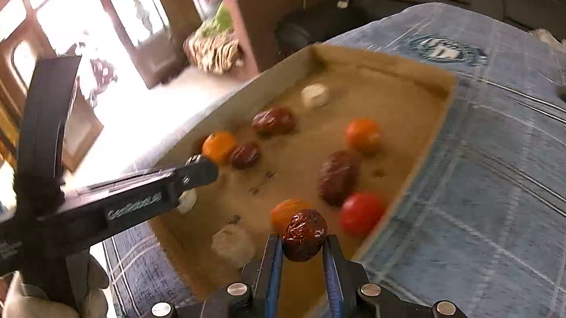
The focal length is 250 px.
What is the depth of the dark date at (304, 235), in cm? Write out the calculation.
Physical size ~ 2.8 cm
Opposite edges: (292, 260), (317, 211)
Size in pixels = sqrt((317 - 292)**2 + (260 - 211)**2) = 55 px
Distance = focal length * physical size / size in pixels = 250 * 2.8 / 55 = 12.7 cm
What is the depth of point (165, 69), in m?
2.618
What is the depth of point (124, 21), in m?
2.001
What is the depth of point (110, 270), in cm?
17.9
